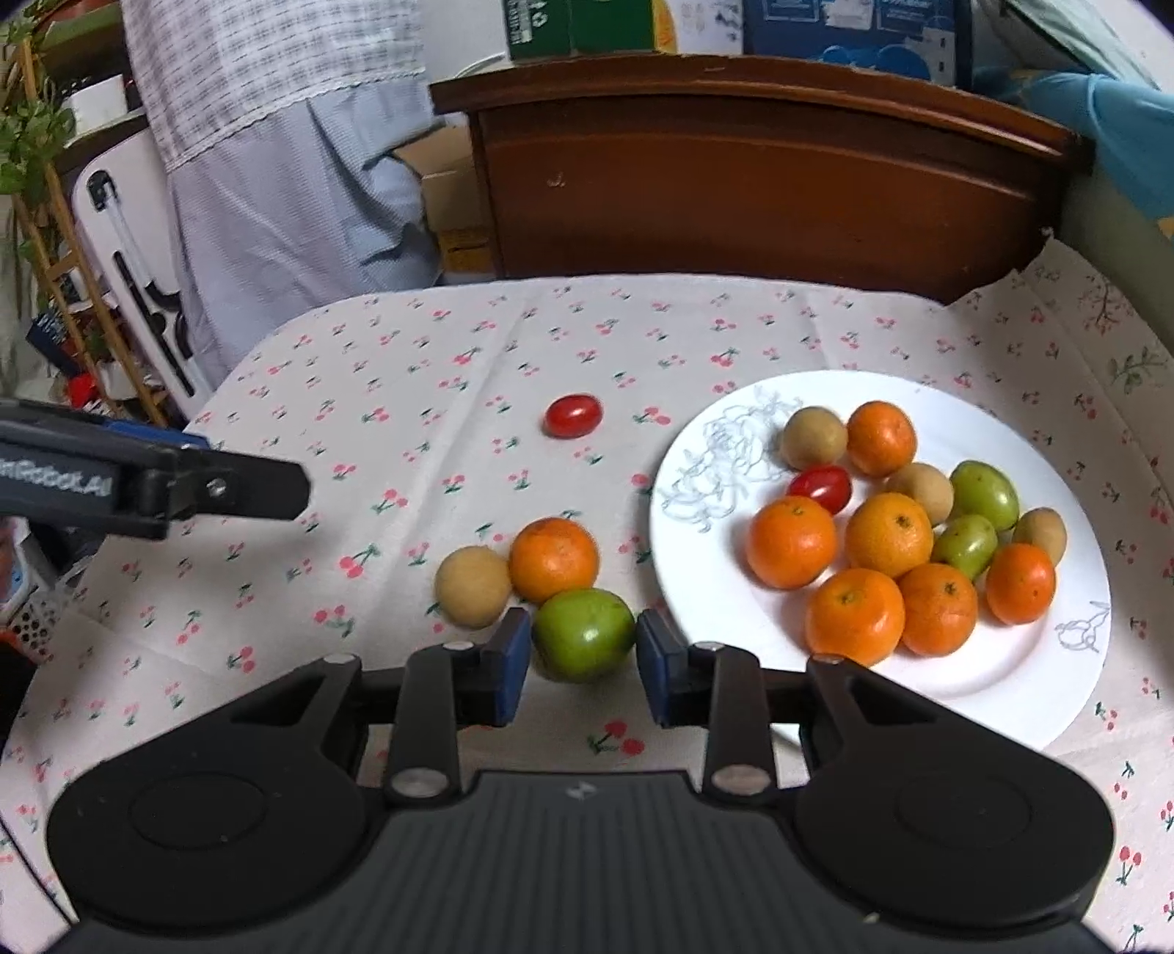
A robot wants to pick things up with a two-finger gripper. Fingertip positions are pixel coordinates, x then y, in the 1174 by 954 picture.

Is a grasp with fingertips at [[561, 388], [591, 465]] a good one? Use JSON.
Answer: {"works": true}

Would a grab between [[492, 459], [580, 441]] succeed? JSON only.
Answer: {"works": false, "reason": "slips"}

